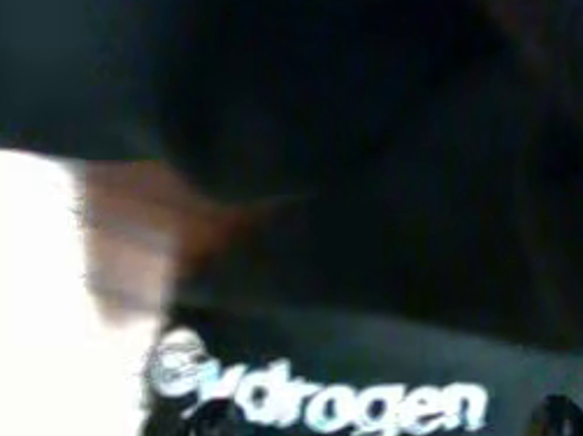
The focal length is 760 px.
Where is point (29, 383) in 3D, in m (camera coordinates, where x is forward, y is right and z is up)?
(0.124, -0.040, -0.025)

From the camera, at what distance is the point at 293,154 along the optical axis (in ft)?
0.375

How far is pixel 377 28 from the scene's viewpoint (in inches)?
4.38

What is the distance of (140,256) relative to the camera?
4.69 inches

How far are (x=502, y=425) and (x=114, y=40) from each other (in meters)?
0.089

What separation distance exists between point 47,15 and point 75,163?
22 millimetres

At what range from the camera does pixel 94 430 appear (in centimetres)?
12.7

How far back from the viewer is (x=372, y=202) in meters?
0.117

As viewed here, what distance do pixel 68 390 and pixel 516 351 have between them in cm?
7.2

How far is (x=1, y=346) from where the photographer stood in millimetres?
122

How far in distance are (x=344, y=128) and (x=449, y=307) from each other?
0.110ft

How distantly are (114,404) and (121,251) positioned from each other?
0.085 ft

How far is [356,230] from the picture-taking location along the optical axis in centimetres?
11.7

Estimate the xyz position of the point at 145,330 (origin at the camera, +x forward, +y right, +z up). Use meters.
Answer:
(0.123, -0.022, -0.017)

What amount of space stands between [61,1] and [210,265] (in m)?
0.044

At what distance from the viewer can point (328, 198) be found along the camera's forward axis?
0.117 meters

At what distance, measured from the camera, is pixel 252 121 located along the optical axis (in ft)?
0.366

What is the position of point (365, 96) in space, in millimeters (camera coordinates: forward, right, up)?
(114, 12, 19)
